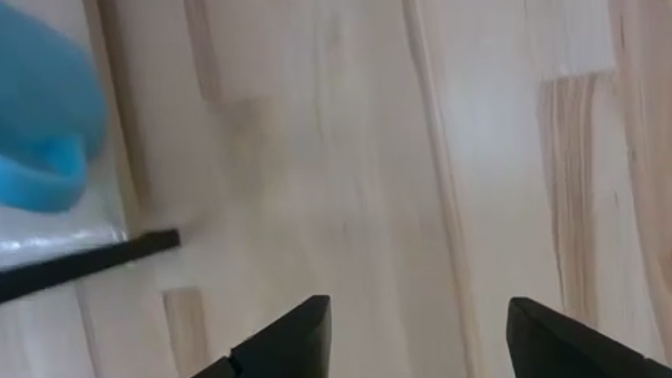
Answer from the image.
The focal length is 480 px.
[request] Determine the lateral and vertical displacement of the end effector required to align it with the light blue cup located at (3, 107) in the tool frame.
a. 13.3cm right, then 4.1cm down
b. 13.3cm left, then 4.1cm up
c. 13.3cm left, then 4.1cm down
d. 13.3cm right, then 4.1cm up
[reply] b
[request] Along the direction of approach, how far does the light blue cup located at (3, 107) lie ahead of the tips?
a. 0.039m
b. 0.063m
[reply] b
